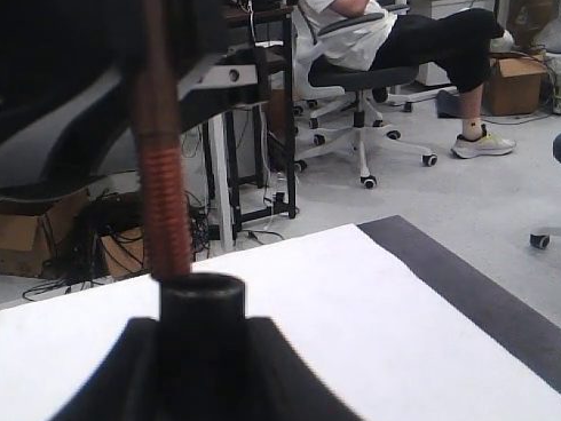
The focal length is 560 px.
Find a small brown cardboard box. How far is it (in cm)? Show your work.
Location: (513, 87)
Edges: (516, 56), (516, 113)
Size in pixels = 113 - 56 = 57 px
True size ~ 28.7 cm
Depth = focal length * true size / size in pixels = 560 * 28.7 / 57 = 282.0 cm
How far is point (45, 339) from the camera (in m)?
0.659
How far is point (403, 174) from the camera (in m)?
2.531
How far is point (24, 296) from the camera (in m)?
2.006
